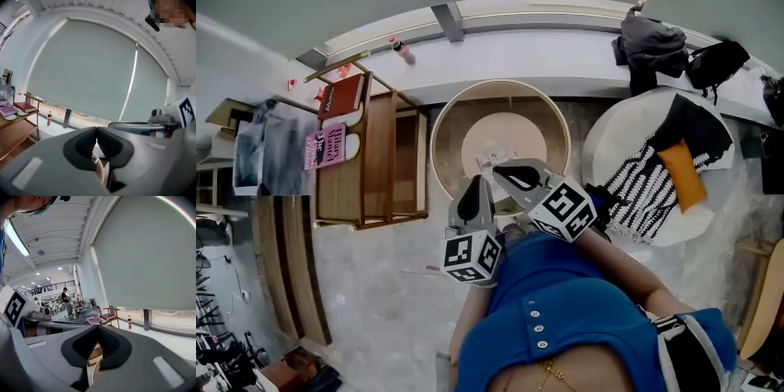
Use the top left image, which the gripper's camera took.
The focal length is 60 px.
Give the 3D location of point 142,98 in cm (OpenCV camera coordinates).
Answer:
(88.2, 1.2, 98.9)

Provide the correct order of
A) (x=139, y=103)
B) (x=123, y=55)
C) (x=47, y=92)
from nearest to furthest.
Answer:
(x=47, y=92) → (x=123, y=55) → (x=139, y=103)

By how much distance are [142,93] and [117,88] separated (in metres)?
0.578

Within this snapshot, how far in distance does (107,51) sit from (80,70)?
566 millimetres

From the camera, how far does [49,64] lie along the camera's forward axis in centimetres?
64.8

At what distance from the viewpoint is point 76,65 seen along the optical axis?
0.733m

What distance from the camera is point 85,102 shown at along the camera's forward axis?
2.609 feet

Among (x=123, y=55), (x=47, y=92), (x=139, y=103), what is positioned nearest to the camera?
(x=47, y=92)

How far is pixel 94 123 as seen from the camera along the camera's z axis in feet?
3.395

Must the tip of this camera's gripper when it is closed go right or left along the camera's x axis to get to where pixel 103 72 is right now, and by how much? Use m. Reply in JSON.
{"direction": "right", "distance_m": 0.075}

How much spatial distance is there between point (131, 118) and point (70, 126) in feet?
3.617

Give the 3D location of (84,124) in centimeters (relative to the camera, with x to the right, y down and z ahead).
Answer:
(-24.2, 49.6, 99.9)

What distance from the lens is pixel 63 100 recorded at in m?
0.735

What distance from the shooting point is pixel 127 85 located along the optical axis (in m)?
0.903

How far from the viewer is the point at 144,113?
3.391 feet

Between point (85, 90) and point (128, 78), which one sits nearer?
point (85, 90)

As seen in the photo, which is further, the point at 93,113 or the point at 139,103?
the point at 139,103

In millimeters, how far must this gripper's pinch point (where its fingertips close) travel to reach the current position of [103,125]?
1085

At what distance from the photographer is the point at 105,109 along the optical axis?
0.858 meters

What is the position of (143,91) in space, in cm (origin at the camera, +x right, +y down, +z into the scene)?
(88.8, -11.6, 98.0)

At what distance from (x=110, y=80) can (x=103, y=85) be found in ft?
0.488

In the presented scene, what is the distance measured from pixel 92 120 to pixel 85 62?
3.208 ft

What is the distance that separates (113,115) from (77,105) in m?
0.578

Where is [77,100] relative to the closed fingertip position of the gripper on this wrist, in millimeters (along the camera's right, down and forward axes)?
(-288, -13, 662)

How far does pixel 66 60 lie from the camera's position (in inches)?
27.49

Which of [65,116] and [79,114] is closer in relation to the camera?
[65,116]

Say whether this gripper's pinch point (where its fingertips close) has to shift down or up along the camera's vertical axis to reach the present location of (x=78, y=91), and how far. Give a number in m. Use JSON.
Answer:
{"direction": "up", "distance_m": 0.146}
